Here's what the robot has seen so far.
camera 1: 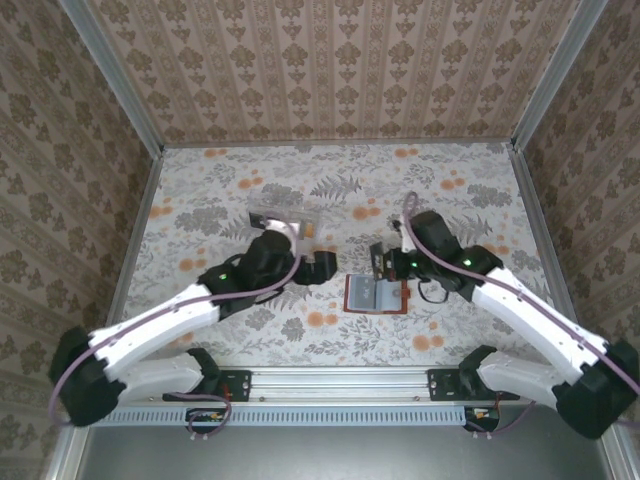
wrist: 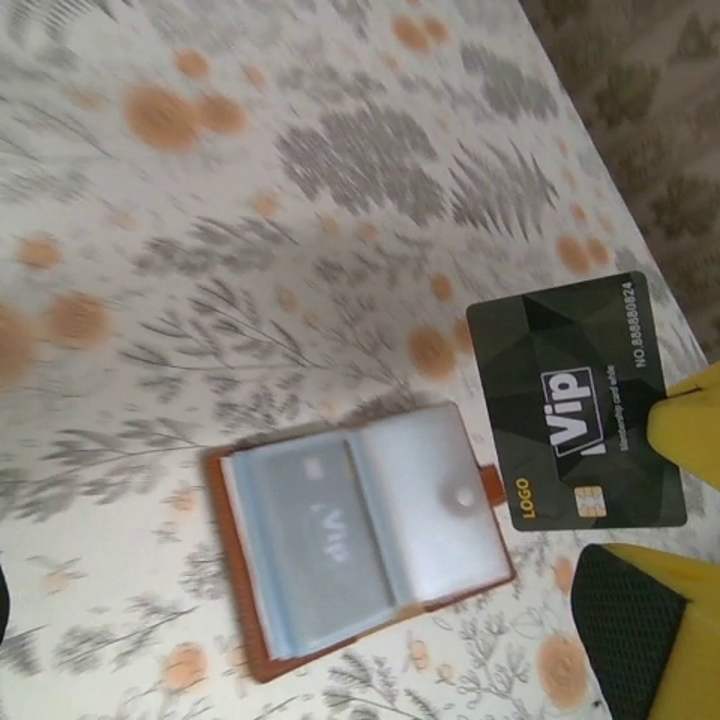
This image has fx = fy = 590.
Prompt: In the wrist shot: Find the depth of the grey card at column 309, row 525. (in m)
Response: 0.280

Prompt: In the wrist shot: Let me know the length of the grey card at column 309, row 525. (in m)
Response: 0.094

